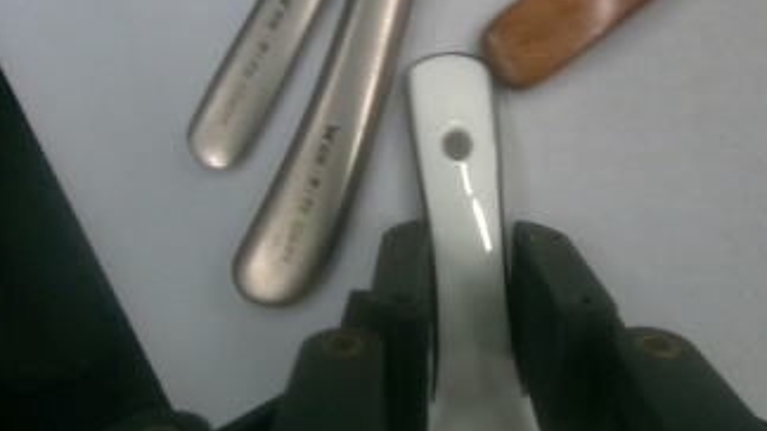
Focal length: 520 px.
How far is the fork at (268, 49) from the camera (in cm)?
10.6
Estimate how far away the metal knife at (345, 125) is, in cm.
9.8
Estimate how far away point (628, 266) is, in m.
0.112
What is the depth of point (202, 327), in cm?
11.1
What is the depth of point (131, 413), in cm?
11.2
